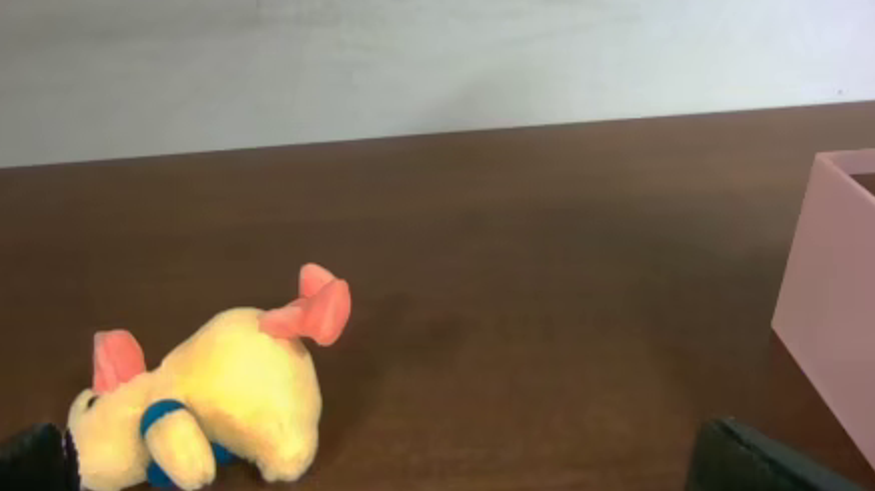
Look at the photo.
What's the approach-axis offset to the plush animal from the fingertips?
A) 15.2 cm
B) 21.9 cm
A

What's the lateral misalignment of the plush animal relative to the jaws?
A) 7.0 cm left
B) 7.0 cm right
A

